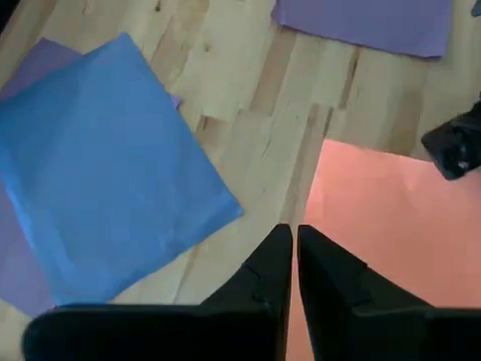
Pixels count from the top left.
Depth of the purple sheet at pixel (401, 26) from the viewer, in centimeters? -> Around 43.6 centimeters.
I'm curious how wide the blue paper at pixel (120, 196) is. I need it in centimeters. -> About 23.1 centimeters.
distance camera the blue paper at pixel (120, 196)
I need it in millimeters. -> It's 393 millimeters away.
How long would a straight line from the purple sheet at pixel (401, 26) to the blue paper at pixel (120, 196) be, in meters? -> Straight line: 0.428 meters.
